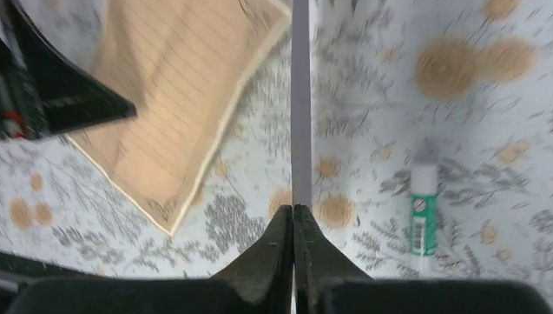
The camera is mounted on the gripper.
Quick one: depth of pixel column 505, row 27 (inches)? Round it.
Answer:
around 10 in
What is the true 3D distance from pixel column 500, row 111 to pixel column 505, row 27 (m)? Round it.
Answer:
around 0.06 m
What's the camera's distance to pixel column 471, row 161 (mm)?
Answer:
around 275 mm
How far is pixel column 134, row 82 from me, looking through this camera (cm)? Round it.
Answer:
around 38 cm
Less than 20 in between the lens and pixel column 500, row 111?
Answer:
yes
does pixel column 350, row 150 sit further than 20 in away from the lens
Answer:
no
